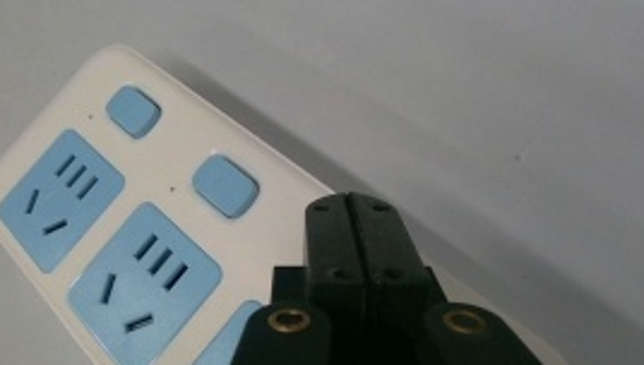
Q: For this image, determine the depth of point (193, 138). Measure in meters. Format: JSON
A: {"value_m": 0.140}
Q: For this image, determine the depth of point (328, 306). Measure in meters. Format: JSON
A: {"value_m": 0.075}
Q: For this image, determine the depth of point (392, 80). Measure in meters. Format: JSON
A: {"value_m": 0.163}
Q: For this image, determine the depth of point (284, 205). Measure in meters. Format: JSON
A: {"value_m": 0.125}
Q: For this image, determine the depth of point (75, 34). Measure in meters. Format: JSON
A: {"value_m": 0.214}
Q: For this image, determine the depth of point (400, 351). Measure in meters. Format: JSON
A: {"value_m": 0.075}
